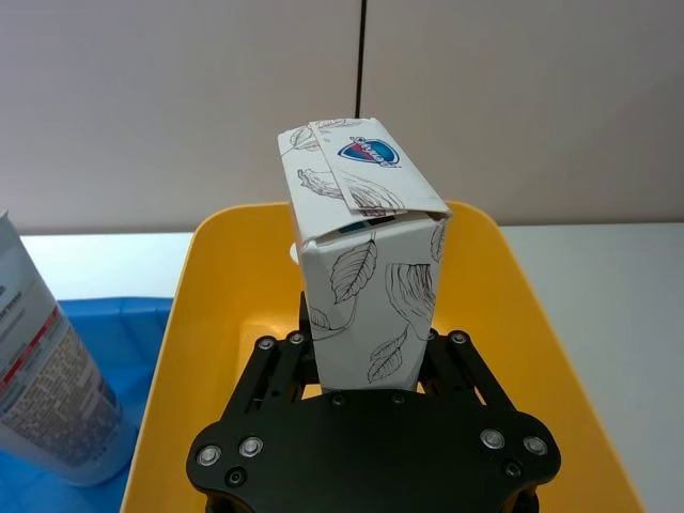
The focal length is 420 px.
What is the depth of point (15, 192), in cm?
39.7
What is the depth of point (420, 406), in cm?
11.6
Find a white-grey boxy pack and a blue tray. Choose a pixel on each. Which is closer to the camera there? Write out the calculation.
White-grey boxy pack: pixel (371, 218), depth ≈ 9.2 cm
Blue tray: pixel (122, 328), depth ≈ 28.1 cm
Comparison: 9.2 < 28.1
Answer: white-grey boxy pack
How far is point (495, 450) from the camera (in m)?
0.10
